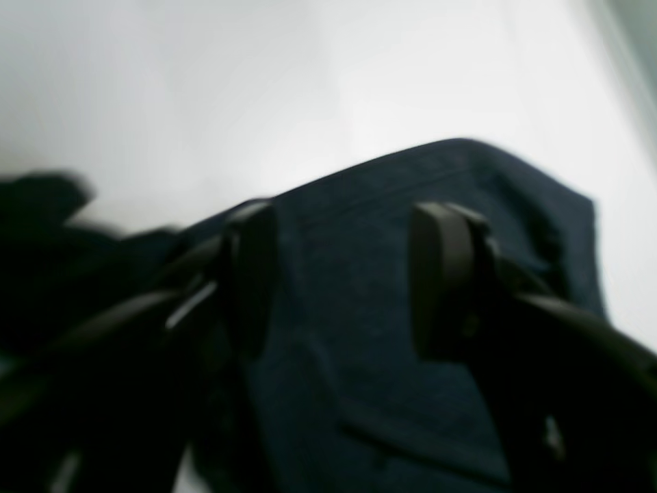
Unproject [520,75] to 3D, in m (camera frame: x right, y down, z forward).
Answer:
(0.185, -0.165, 0.349)

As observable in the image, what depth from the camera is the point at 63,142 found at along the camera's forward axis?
0.514 feet

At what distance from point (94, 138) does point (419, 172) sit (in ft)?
0.614

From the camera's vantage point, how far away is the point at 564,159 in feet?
1.197

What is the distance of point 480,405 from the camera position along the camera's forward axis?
24.8 cm

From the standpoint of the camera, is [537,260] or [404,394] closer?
[404,394]

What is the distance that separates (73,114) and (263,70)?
0.096m

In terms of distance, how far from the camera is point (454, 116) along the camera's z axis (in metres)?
0.287

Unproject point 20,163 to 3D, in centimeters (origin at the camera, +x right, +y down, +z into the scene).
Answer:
(-11.9, -3.2, 14.9)

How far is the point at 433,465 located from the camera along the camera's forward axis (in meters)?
0.221

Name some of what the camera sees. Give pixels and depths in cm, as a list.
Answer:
- t-shirt (347, 288): 21.1 cm

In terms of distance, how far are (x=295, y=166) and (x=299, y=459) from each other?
0.493 ft

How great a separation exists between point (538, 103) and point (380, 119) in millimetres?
214

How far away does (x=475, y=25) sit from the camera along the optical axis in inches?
12.85

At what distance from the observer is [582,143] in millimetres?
391

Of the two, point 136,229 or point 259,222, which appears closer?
point 259,222

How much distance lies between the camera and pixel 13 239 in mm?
112
